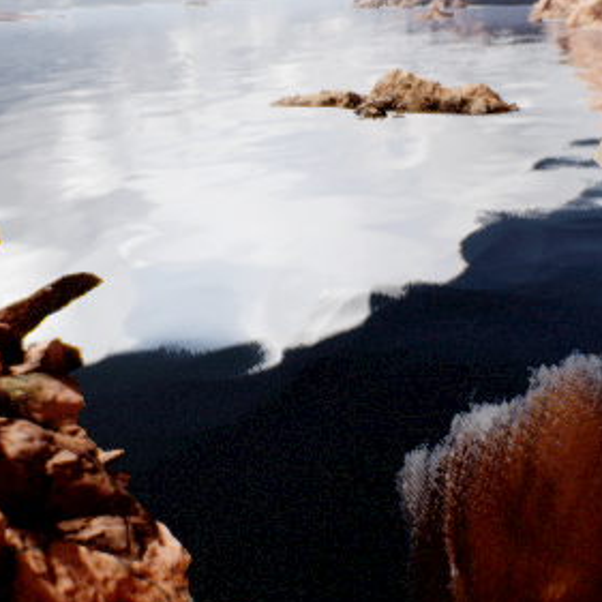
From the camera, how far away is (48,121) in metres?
48.8

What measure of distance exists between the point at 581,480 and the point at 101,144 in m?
34.7

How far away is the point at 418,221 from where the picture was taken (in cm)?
2434

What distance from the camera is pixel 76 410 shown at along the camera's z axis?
15188 millimetres

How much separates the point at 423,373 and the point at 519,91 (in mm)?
39520

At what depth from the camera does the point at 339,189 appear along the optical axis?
93.6 feet

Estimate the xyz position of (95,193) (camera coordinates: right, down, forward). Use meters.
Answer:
(-9.03, -4.90, 30.41)

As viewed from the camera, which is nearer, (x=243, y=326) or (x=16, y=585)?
(x=16, y=585)

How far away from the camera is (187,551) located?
1150cm

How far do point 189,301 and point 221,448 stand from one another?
6.90m

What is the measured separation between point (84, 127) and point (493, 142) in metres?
27.2

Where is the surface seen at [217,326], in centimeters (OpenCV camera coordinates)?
(-213, 55, 1823)

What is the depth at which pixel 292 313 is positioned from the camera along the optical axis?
18551 millimetres

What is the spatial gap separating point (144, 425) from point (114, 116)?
38.9 meters

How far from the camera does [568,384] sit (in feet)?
48.0

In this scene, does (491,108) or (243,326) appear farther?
(491,108)

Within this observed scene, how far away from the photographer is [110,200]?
29367 mm

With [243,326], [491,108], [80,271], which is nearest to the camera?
[243,326]

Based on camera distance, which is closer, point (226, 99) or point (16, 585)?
point (16, 585)

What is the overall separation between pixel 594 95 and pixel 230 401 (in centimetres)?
4031

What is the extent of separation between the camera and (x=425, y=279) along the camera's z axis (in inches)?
780

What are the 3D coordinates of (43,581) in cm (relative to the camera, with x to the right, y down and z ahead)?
(-302, 324, 888)

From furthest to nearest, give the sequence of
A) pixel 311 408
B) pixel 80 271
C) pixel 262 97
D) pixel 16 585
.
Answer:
pixel 262 97, pixel 80 271, pixel 311 408, pixel 16 585
